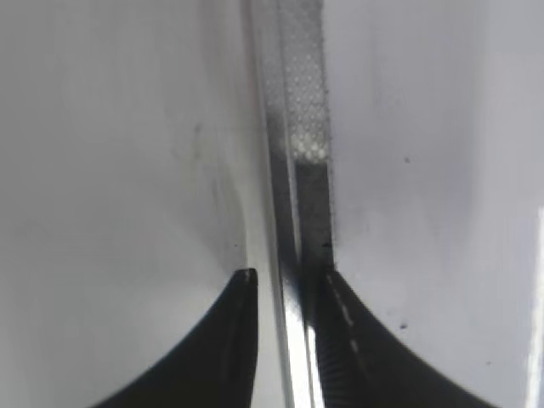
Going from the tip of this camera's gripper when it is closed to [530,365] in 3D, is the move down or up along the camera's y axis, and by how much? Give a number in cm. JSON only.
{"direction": "down", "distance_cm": 2.5}

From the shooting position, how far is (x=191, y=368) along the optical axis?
72mm

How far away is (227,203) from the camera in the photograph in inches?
4.44

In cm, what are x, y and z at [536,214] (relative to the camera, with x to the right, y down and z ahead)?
(7.4, 0.7, 11.8)

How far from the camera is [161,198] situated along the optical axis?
112 millimetres

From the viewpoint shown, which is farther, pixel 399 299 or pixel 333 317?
pixel 399 299

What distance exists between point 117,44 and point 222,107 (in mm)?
28

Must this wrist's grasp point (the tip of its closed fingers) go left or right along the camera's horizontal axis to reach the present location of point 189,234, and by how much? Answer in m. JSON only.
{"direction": "left", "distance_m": 0.025}

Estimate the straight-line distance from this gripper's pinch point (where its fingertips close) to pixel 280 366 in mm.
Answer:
21

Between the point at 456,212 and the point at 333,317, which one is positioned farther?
the point at 456,212

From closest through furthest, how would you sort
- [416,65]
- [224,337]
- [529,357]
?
[224,337] < [416,65] < [529,357]

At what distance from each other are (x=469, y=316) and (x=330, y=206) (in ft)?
0.182

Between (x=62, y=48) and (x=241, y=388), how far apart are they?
8.7cm

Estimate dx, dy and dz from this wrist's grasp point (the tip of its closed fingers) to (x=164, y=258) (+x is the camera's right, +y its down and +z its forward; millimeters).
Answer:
(-33, -12, 1)

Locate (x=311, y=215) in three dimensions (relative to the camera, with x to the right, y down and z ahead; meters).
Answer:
(0.010, 0.007, 0.109)

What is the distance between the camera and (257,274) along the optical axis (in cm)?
11.7

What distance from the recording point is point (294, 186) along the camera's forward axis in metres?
0.110

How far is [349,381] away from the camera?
73 mm

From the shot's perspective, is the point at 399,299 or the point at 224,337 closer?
the point at 224,337

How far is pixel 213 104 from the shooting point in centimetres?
10.5

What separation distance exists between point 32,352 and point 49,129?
0.068 meters

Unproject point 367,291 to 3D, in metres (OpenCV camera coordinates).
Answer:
(0.027, 0.029, 0.118)

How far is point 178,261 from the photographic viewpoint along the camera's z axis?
0.122m

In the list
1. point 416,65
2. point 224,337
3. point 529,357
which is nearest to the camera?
point 224,337

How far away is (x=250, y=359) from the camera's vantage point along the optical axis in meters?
0.100

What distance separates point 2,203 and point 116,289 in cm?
3.8

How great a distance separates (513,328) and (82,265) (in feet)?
0.424
